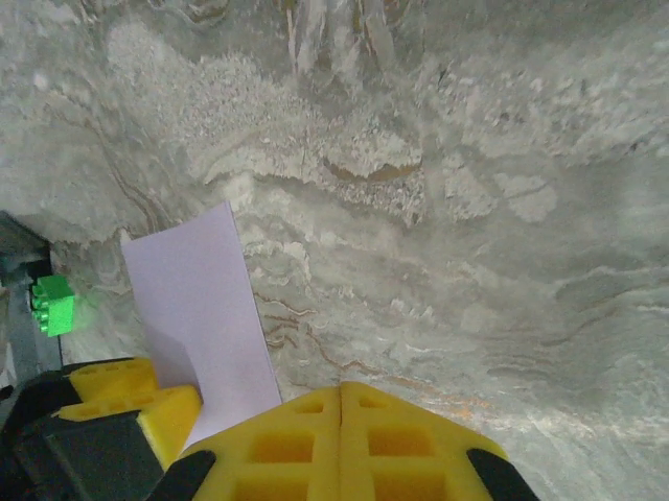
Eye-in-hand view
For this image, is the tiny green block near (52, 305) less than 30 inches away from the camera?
yes

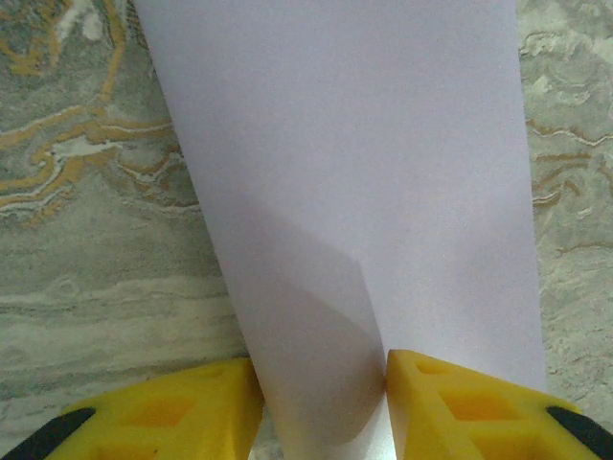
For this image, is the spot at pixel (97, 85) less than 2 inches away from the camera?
no

